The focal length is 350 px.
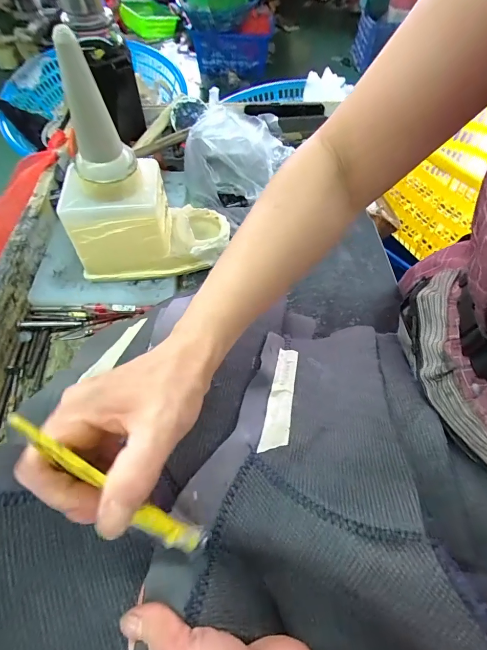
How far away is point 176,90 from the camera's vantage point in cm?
110.4

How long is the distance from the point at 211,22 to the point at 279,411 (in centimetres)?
280.4

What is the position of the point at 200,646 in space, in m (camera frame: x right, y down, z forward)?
(-0.020, 0.150, 0.163)

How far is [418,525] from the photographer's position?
18.9 centimetres

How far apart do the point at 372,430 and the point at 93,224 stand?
15.02 inches

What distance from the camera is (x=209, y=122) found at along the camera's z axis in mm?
512

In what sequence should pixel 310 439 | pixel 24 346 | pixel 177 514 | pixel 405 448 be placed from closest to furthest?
pixel 177 514 → pixel 310 439 → pixel 405 448 → pixel 24 346

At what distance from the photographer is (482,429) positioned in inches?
10.83

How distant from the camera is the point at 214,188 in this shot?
0.557 m

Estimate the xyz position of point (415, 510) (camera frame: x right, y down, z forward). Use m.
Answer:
(0.097, 0.104, 0.197)

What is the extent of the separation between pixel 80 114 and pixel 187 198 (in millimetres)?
270

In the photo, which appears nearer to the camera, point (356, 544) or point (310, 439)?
point (356, 544)

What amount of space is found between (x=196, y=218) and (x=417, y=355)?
360 mm

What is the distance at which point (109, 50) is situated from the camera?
57.5 centimetres

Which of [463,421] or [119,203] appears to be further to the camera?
[119,203]

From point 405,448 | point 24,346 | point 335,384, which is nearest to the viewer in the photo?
point 405,448

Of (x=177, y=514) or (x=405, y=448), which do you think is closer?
(x=177, y=514)

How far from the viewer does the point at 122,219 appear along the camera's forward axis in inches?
16.68

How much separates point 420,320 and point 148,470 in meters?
0.297

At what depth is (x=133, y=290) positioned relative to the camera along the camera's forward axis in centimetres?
49.9

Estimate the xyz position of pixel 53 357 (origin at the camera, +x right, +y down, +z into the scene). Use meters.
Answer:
(-0.258, 0.044, 0.473)

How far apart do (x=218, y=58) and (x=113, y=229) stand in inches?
95.49

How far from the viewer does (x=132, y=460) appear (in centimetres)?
15.7
